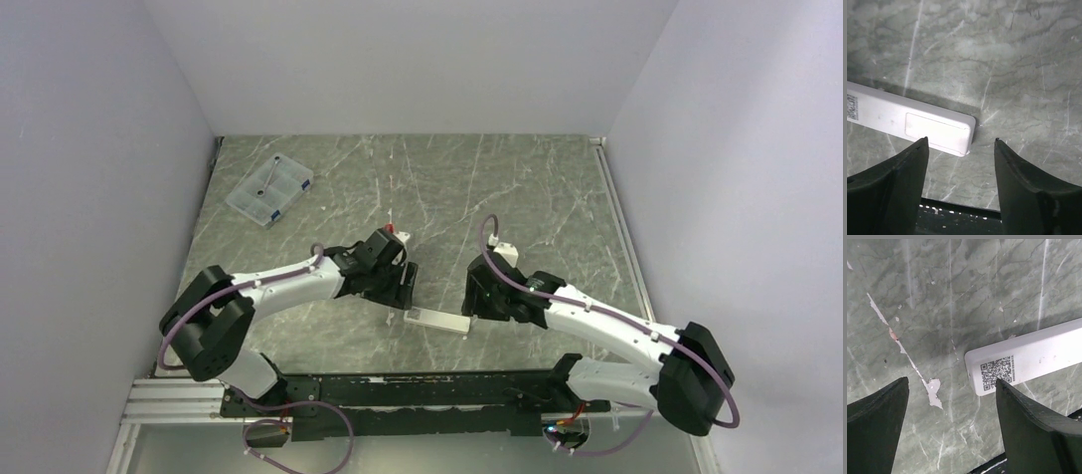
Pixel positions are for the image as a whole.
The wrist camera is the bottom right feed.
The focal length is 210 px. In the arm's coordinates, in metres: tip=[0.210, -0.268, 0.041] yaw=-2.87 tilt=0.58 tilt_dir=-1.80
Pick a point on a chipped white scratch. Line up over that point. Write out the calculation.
Chipped white scratch: at (904, 351)
Where the gripper would land: (941, 365)
Offset right in the picture ~ -0.029 m
Offset up in the picture ~ 0.014 m
Picture right, in the arm's axes = (cos(yaw), sin(yaw)) = (cos(-2.87), sin(-2.87)) = (-0.963, -0.268)
Picture up, in the arm's axes = (-sin(yaw), cos(yaw)) = (0.268, -0.963)
Move = offset right * picture right + offset up * picture up = -0.029 * (-0.963, -0.268) + 0.014 * (0.268, -0.963) = (0.032, -0.006) m
New position = tip + move = (0.210, -0.268) + (0.032, -0.006) = (0.242, -0.274) m
Length of the move = sqrt(0.032**2 + (-0.006)**2) = 0.033 m
Lined up to begin with (within 0.02 m)? 0.033 >= 0.02, so no
